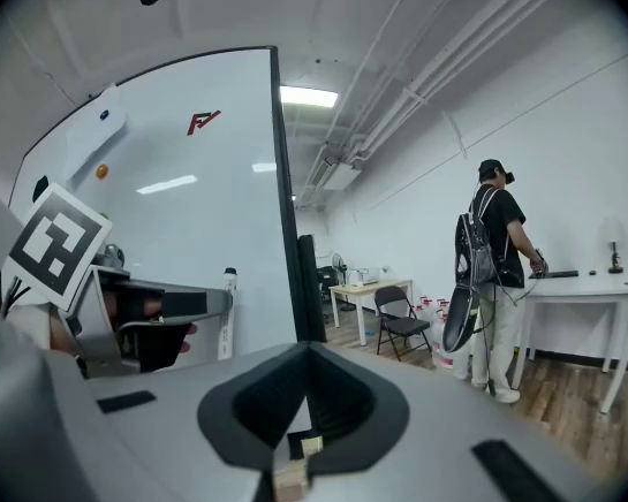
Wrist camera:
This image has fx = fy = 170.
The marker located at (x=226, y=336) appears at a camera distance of 15cm.
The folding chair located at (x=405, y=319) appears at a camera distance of 179cm.
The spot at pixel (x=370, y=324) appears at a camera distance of 276cm.
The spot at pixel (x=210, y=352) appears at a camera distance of 20cm.
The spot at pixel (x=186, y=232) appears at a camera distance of 22cm.
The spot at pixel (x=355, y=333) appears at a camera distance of 251cm.
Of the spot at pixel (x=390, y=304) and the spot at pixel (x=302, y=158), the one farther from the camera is the spot at pixel (x=302, y=158).
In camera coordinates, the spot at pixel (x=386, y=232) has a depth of 299cm.
